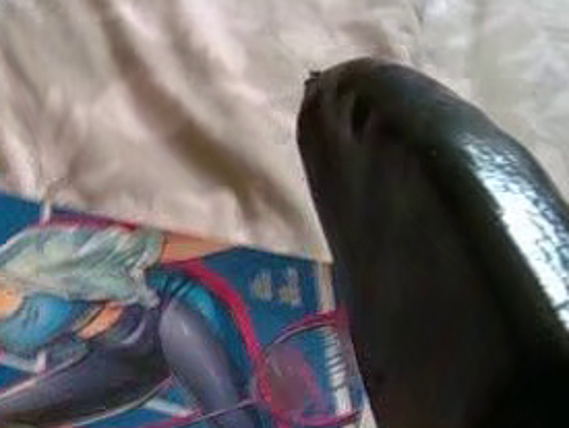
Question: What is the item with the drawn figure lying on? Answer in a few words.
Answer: on the pale wrinkled cloth

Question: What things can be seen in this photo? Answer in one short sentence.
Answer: There is a pale wrinkled cloth, a blue printed item with a drawn figure on it, and a shiny black rounded object.

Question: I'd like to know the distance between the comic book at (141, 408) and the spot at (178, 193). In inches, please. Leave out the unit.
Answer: 4.6

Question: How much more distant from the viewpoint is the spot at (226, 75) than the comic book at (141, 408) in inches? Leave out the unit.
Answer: 5.7

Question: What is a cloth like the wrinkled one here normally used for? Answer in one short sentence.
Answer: It is normally used to cover a surface such as a bed or a table.

